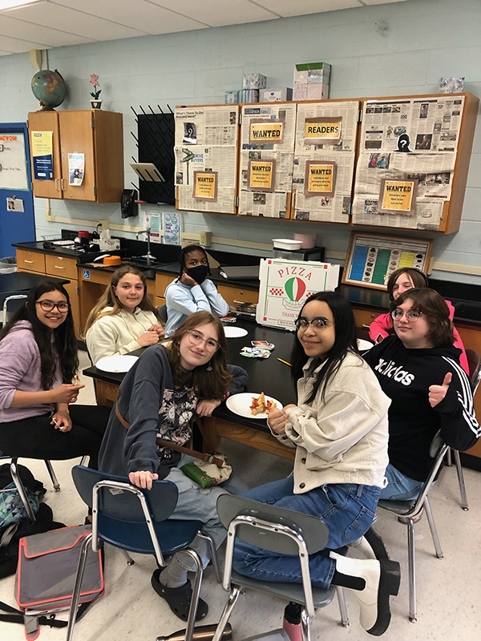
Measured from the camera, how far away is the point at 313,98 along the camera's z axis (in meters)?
3.32

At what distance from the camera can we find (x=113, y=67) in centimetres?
462

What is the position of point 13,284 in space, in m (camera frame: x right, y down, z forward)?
(-1.66, -0.27, 3.57)

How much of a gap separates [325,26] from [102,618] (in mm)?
3774

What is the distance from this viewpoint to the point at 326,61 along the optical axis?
352 centimetres

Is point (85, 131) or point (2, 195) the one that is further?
point (2, 195)

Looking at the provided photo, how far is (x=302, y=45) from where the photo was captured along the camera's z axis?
3.60 m

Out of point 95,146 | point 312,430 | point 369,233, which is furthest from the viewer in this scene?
point 95,146

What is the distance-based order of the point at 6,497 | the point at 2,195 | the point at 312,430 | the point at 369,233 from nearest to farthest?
1. the point at 312,430
2. the point at 6,497
3. the point at 369,233
4. the point at 2,195

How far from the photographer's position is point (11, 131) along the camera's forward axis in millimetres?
5641

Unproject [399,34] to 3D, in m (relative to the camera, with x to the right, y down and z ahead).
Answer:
(1.05, -1.89, 3.22)

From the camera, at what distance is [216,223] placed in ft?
14.2

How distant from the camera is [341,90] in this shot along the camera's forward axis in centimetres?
349

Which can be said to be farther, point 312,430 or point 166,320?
point 166,320

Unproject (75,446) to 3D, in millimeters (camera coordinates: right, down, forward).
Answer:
(-738, 565, 2188)

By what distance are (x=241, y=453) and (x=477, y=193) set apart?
225 centimetres

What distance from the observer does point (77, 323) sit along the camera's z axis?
15.3ft

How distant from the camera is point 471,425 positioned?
1.77 m

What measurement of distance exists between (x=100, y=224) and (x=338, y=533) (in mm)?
4287

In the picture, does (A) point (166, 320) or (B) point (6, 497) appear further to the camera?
(A) point (166, 320)

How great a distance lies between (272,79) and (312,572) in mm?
3509

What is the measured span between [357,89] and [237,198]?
44.4 inches

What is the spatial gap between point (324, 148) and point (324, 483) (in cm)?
242
